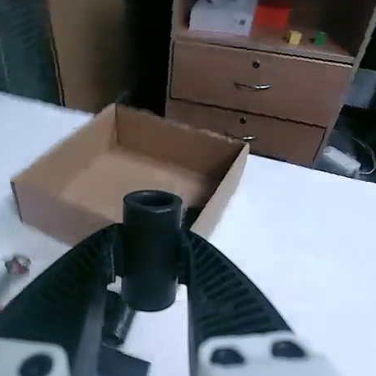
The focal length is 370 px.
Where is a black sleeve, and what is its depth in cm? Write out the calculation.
Pixel: (152, 223)
Endpoints: (152, 311), (154, 190)
Apparent size = sqrt((154 - 152)^2 + (311 - 190)^2) = 121 px
True size ≈ 4.2 cm
Distance = focal length * true size / apparent size = 370 * 4.2 / 121 = 12.8 cm
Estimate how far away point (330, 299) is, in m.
0.290
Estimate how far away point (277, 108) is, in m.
1.188
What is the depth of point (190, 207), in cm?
33.4
